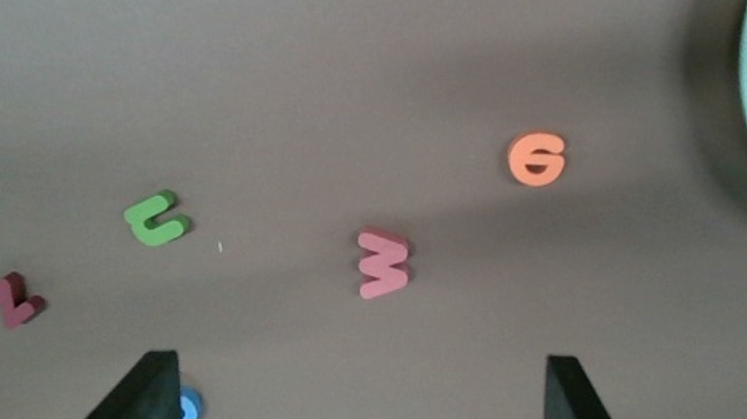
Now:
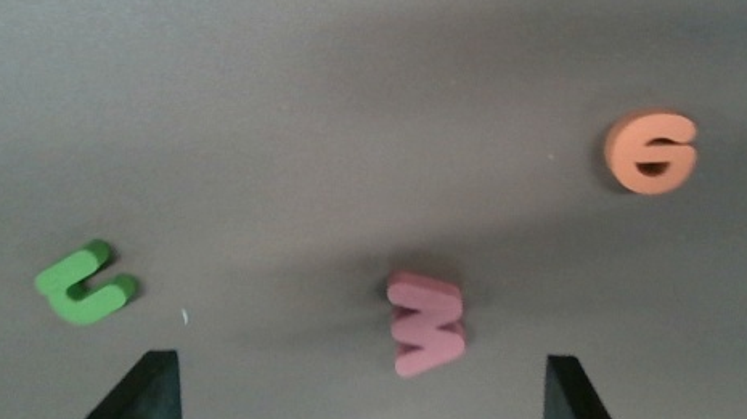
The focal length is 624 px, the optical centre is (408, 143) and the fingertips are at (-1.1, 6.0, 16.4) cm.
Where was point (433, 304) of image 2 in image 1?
[388, 249]
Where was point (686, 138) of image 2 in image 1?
[558, 151]
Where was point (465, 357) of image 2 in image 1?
[407, 287]
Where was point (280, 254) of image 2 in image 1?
[288, 209]
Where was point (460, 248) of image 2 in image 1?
[408, 214]
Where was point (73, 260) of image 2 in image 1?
[150, 202]
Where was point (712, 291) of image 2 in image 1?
[576, 256]
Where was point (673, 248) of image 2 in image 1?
[550, 224]
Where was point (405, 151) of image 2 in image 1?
[376, 146]
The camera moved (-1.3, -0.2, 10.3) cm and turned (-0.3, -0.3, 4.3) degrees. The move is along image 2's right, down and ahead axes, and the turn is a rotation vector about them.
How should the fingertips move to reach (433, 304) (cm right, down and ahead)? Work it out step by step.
Same point in image 1: (388, 249)
Lens distortion: small
Corrected for the turn = (388, 249) rotated by (0.3, 0.3, -4.3) degrees = (399, 247)
Parallax in y = 247 - 304 = -57 px
Pixels from centre = 247 - 143 = 104 px
Depth = (focal length * move down - pixels from centre * move ahead) / parallax = (624 * (-0.2) - 104 * 10.3) / (-57) = (-124.8 - 1071.2) / (-57) = -1196 / (-57) = 21.0 cm
Right of the camera = (x - centre x) * depth / focal length = (433 - 408) * 21.0 / 624 = 0.8 cm
Down from the camera = (y - centre y) * depth / focal length = (304 - 143) * 21.0 / 624 = 5.4 cm
From the fingertips = (right, down, depth) - fingertips = (0.8, 5.4, 21.0) - (-1.1, 6.0, 16.4) = (1.9, -0.6, 4.6) cm
Is that point where the fingertips would close? no
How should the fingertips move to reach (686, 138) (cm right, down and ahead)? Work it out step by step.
Same point in image 1: (558, 151)
Lens distortion: small
Corrected for the turn = (558, 151) rotated by (0.3, 0.3, -4.3) degrees = (562, 136)
Parallax in x = 562 - 686 = -124 px
Pixels from centre = 562 - 408 = 154 px
Depth = (focal length * move right - pixels from centre * move ahead) / parallax = (624 * (-1.3) - 154 * 10.3) / (-124) = (-811.2 - 1586.2) / (-124) = -2397.4 / (-124) = 19.3 cm
Right of the camera = (x - centre x) * depth / focal length = (686 - 408) * 19.3 / 624 = 8.6 cm
Down from the camera = (y - centre y) * depth / focal length = (138 - 143) * 19.3 / 624 = -0.2 cm
From the fingertips = (right, down, depth) - fingertips = (8.6, -0.2, 19.3) - (-1.1, 6.0, 16.4) = (9.7, -6.2, 2.9) cm
Is that point where the fingertips would close? no
